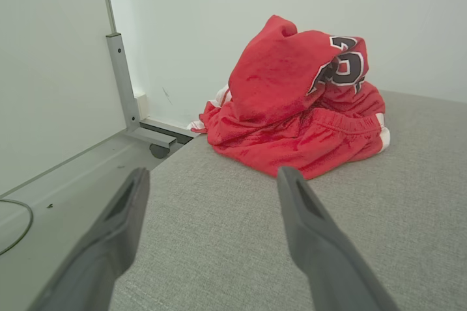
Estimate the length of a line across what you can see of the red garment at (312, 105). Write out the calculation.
True size ≈ 17.1 cm
Edges: (228, 83), (383, 124)
Size in pixels = √((383 - 228)² + (124 - 83)²) = 160 px
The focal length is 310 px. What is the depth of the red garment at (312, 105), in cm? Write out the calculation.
Depth = focal length × true size / size in pixels = 310 × 17.1 / 160 = 33.1 cm
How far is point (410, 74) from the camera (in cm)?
62.2
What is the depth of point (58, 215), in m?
0.842
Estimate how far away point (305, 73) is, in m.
0.314
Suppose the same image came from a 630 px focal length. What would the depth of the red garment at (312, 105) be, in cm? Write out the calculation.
Depth = focal length × true size / size in pixels = 630 × 17.1 / 160 = 67.3 cm
